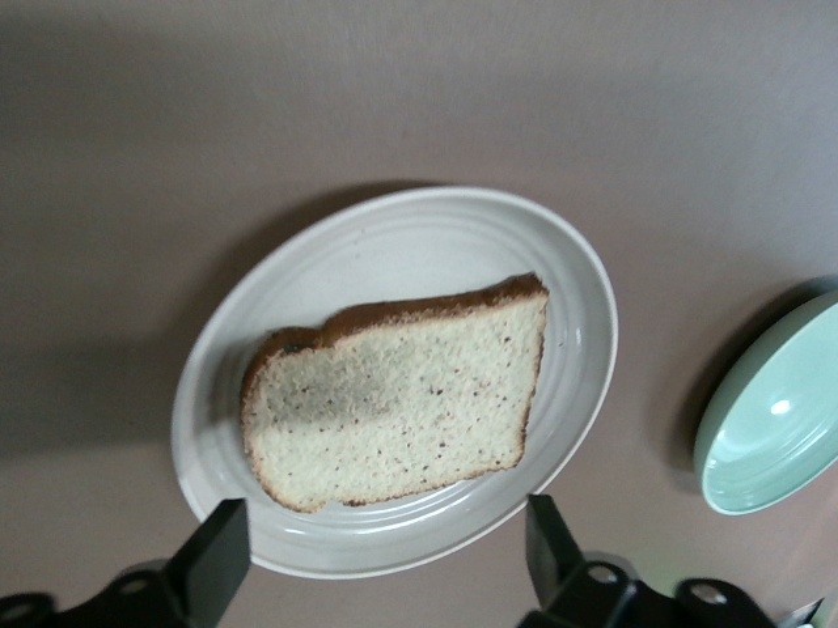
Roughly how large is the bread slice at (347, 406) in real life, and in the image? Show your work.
Physical size ≈ 13.6 cm
Opposite edges: (242, 426), (537, 372)
Size in pixels = √((537 − 242)² + (426 − 372)²) = 300 px
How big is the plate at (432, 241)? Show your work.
Physical size ≈ 19.4 cm
Opposite edges: (185, 496), (603, 268)
Size in pixels = √((603 − 185)² + (496 − 268)²) = 476 px
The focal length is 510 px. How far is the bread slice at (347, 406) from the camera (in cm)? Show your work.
Depth = focal length × physical size / size in pixels = 510 × 13.6 / 300 = 23.1 cm
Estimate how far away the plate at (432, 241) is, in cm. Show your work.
Depth = focal length × physical size / size in pixels = 510 × 19.4 / 476 = 20.8 cm
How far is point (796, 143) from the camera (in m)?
0.269
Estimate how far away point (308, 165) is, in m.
0.180
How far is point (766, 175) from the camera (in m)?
0.271
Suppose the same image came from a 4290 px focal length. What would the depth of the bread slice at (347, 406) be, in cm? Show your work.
Depth = focal length × physical size / size in pixels = 4290 × 13.6 / 300 = 194.5 cm
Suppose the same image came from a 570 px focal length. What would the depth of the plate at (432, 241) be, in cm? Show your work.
Depth = focal length × physical size / size in pixels = 570 × 19.4 / 476 = 23.2 cm
